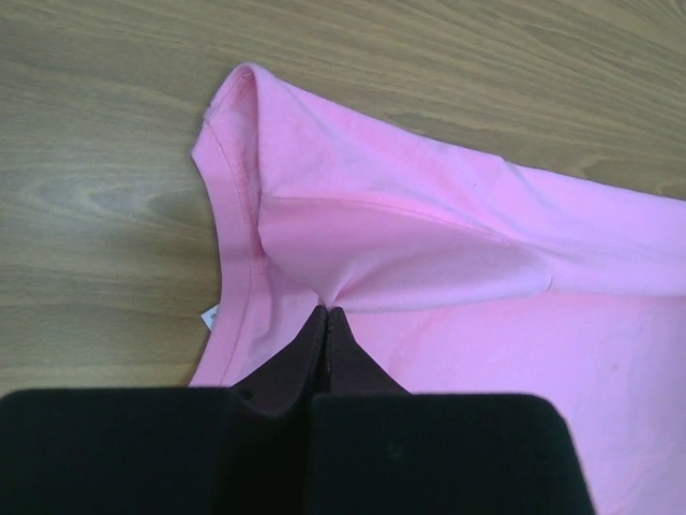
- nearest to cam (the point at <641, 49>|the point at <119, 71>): The point at <119, 71>.
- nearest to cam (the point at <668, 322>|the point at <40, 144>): The point at <40, 144>.
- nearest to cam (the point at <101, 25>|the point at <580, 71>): The point at <101, 25>.
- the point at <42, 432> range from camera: 3 cm.
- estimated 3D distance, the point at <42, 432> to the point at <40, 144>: 23 cm.
